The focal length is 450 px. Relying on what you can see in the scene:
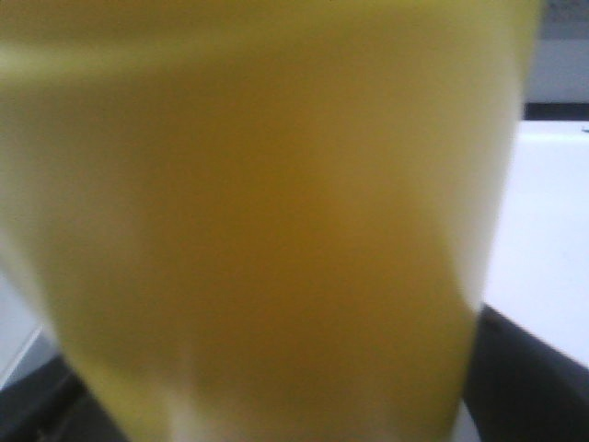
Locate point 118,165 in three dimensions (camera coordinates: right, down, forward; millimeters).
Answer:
(-43, -11, 112)

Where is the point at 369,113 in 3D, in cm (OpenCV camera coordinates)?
(2.2, -2.7, 12.9)

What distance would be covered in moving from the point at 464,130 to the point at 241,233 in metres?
0.109

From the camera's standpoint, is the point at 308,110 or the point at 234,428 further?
the point at 308,110

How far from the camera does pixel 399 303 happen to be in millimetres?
113

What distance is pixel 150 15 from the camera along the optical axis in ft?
0.432

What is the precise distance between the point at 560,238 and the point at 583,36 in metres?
0.106

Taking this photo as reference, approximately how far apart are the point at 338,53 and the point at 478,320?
0.081 meters

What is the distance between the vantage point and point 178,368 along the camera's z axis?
100 millimetres

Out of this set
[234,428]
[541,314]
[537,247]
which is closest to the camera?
[234,428]

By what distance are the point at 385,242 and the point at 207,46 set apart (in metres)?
0.073

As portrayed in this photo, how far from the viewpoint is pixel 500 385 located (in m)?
0.091

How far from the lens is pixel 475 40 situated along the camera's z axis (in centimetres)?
17.9

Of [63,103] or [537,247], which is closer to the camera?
[63,103]

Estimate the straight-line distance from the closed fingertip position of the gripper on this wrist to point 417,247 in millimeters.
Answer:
39

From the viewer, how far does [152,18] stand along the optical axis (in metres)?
0.131

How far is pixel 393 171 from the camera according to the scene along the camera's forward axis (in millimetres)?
128

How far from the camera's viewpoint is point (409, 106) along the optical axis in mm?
141

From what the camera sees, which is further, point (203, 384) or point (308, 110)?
point (308, 110)

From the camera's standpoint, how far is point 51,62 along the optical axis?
0.135 m

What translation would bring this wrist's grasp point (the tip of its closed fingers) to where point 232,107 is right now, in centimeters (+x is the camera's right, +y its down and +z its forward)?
(-1.9, -5.9, 0.3)

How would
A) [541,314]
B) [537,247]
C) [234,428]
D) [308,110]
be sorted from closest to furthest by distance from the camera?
1. [234,428]
2. [308,110]
3. [541,314]
4. [537,247]

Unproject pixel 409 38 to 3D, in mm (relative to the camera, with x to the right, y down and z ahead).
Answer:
(38, -56, 147)

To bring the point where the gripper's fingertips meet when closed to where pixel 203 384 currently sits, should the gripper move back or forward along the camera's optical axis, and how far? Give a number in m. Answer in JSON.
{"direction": "back", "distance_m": 0.017}

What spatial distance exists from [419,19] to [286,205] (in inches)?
3.45

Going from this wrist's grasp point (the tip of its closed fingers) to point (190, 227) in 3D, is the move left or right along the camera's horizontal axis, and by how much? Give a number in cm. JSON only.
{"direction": "left", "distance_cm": 2.7}

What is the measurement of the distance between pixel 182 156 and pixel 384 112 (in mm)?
59
